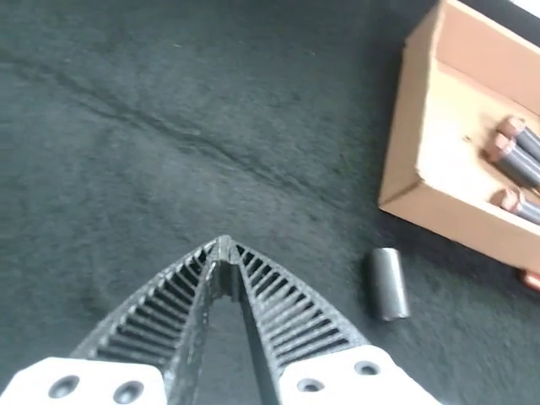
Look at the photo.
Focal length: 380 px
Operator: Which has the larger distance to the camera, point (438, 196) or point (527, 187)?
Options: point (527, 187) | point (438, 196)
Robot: point (527, 187)
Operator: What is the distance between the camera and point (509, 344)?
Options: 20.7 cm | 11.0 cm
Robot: 20.7 cm
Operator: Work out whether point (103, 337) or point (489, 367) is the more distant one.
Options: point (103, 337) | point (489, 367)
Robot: point (489, 367)
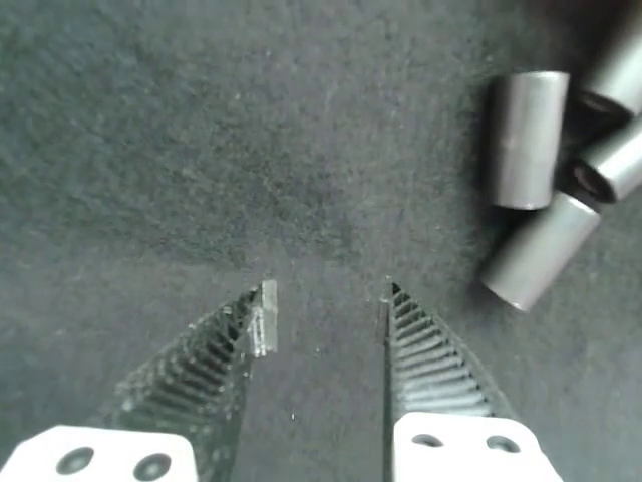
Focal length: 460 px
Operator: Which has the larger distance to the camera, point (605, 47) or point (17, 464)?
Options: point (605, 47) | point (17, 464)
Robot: point (605, 47)
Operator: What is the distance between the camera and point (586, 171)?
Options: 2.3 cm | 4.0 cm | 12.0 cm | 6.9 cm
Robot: 12.0 cm
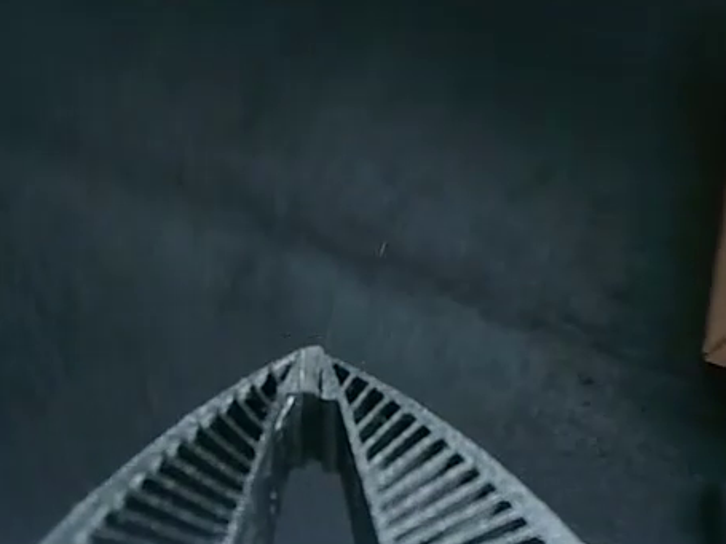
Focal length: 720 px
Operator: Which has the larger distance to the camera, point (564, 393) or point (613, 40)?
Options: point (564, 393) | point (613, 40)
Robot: point (613, 40)
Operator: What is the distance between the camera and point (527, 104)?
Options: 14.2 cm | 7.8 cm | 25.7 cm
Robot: 25.7 cm
